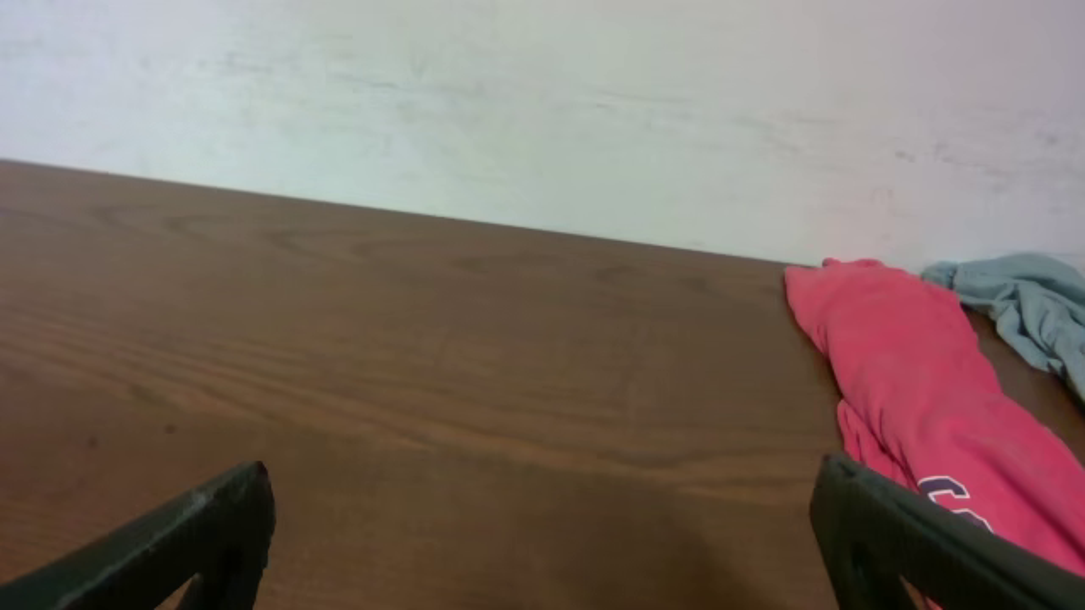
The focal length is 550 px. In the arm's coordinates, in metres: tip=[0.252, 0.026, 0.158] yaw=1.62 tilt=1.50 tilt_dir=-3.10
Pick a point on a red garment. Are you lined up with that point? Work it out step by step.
Red garment: at (936, 429)
Where the gripper would land, going straight down: below the picture
Gap right in the picture ≈ 0.247 m
Gap up in the picture ≈ 0.187 m
Picture right, in the arm's axes = (cos(yaw), sin(yaw)) = (cos(1.62), sin(1.62)) = (-0.049, 0.999)
Picture up, in the arm's axes = (-sin(yaw), cos(yaw)) = (-0.999, -0.049)
Move = gap right * picture right + gap up * picture up = 0.247 * (-0.049, 0.999) + 0.187 * (-0.999, -0.049) = (-0.199, 0.238) m
Goal = tip + move = (0.252, 0.026) + (-0.199, 0.238) = (0.053, 0.264) m
Distance to move = sqrt((-0.199)^2 + 0.238^2) = 0.310 m
Lined up (within 0.02 m)? 0.310 >= 0.02, so no
